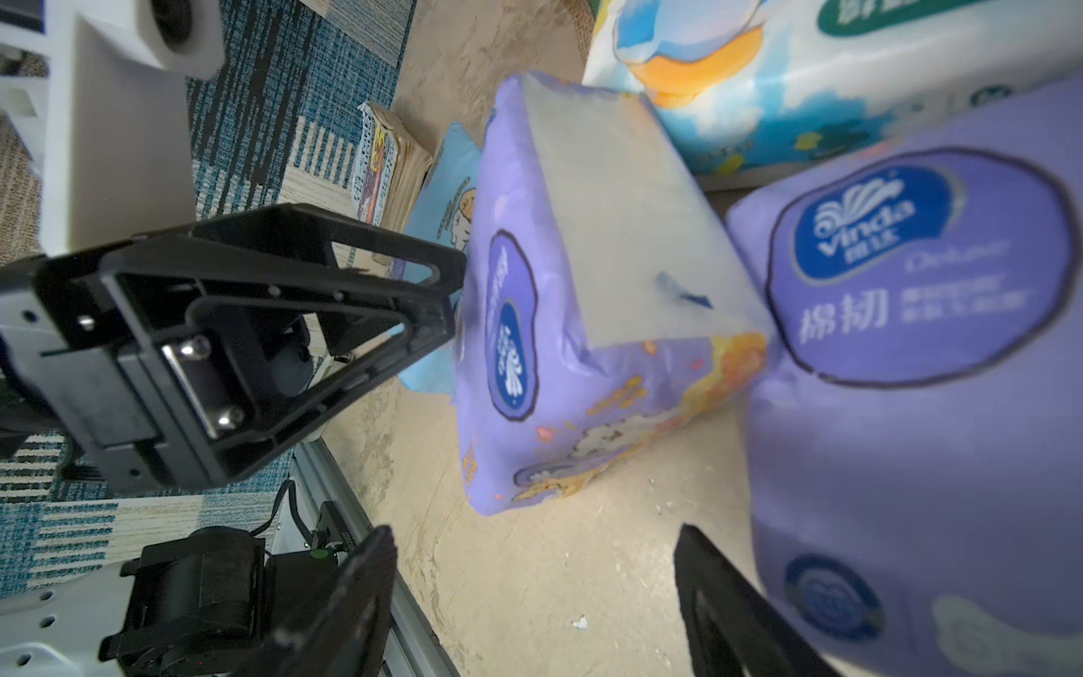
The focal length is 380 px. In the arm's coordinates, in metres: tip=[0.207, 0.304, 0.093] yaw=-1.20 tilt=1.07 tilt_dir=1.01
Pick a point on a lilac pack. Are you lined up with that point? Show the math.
Lilac pack: pixel (911, 250)
Spot straight below the gripper: (585, 544)
Error right in the image ≈ 0.078 m
Error up in the image ≈ 0.054 m
Image right, in the arm's axes = (cos(yaw), sin(yaw)) = (cos(-1.20), sin(-1.20)) = (0.362, -0.932)
Image up, in the arm's axes = (-sin(yaw), cos(yaw)) = (0.932, 0.362)
Move = error right * image right + error up * image up = 0.078 * (0.362, -0.932) + 0.054 * (0.932, 0.362) = (0.079, -0.053) m
Goal = tip + move = (0.207, 0.304) + (0.079, -0.053) = (0.286, 0.251) m
Distance to move = sqrt(0.079^2 + (-0.053)^2) = 0.095 m
Lined up (within 0.02 m)? 0.095 >= 0.02, so no
